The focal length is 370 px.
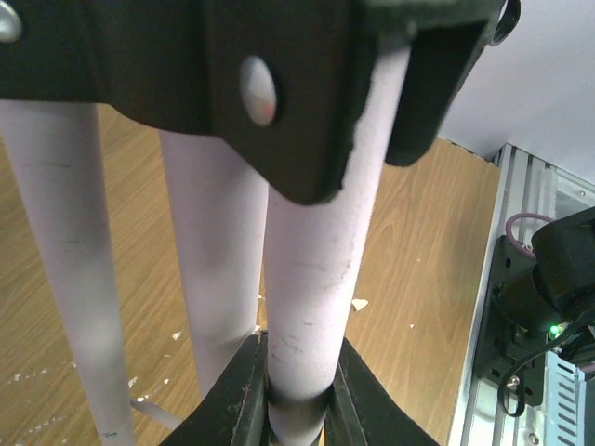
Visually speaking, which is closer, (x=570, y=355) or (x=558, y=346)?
(x=558, y=346)

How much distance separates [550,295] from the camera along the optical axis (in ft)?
1.050

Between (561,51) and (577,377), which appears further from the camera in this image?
(561,51)

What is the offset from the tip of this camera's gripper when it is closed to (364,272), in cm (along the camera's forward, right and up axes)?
(31.0, 7.5, -1.7)

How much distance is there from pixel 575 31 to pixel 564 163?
0.693 feet

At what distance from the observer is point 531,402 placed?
0.356 m

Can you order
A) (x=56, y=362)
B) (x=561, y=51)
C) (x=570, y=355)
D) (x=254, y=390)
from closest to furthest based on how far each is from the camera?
1. (x=254, y=390)
2. (x=56, y=362)
3. (x=570, y=355)
4. (x=561, y=51)

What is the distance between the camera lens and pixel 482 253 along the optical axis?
0.460 meters

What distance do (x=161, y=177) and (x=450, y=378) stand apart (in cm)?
37.6

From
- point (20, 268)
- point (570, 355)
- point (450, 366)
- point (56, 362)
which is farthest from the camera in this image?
point (570, 355)

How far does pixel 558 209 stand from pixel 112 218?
0.602m

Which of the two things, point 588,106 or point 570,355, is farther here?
point 588,106

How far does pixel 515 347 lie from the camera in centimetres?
38.0

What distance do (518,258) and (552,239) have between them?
0.147 meters

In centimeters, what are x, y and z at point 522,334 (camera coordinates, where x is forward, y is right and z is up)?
(38.4, 24.1, -11.5)

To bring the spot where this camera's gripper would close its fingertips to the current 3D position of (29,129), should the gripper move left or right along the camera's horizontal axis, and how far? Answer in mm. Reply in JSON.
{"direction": "left", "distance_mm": 44}

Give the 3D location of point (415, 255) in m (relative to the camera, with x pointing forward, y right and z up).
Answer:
(0.433, 0.141, -0.035)

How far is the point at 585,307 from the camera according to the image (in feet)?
0.982

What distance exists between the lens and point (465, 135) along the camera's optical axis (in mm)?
616

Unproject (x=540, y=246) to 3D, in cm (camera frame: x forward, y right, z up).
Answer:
(33.4, 22.6, -1.8)

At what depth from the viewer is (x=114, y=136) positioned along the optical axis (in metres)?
0.433

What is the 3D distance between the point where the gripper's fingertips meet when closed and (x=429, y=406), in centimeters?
30.5

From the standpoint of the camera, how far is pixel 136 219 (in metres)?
0.379

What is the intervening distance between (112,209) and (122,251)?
0.174 ft

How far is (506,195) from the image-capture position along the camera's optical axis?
532 millimetres

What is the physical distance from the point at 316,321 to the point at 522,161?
2.129ft

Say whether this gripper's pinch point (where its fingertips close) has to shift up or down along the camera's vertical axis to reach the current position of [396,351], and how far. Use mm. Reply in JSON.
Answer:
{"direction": "down", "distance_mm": 90}
